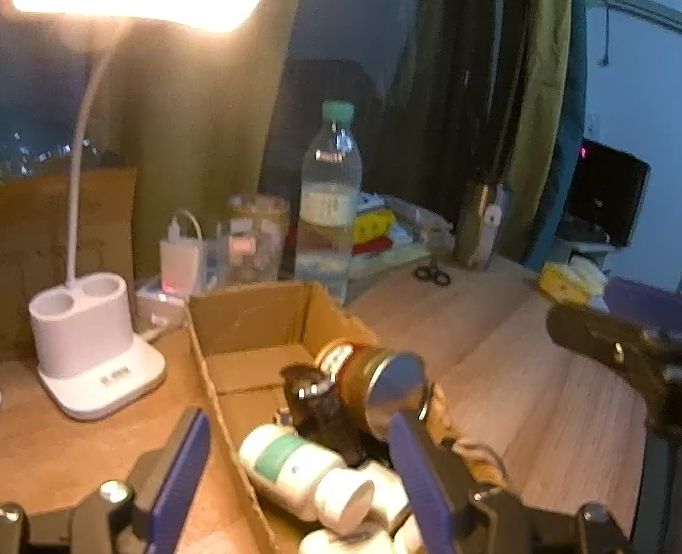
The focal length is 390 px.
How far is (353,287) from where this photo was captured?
0.525m

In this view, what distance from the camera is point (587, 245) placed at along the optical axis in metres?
1.251

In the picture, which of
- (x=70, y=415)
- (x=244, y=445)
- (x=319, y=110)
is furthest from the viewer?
(x=319, y=110)

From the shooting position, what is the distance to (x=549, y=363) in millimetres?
426

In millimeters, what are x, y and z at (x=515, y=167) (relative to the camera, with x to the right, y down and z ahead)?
(583, -373, 1170)

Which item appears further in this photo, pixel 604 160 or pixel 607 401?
pixel 604 160

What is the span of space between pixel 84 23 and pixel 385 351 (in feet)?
1.365

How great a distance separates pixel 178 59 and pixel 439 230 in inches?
20.78

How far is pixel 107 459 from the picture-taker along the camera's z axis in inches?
8.28

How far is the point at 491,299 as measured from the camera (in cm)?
56.4

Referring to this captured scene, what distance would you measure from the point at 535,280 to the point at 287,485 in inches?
25.16

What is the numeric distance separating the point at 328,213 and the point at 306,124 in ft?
1.254

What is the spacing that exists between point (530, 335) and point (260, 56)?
1.643 ft

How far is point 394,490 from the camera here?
0.681 feet

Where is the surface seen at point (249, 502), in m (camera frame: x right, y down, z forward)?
(-0.046, 0.119, 0.176)

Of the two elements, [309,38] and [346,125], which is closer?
[346,125]

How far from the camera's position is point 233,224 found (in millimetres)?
393

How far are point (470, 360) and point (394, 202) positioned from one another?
403mm

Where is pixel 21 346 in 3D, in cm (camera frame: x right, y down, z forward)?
(-29.5, 5.6, 26.7)

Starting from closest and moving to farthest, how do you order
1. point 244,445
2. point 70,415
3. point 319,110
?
point 244,445, point 70,415, point 319,110

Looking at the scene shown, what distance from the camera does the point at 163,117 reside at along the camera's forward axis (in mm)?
395

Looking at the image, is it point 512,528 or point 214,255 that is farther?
point 214,255

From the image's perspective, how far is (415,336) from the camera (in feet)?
1.434
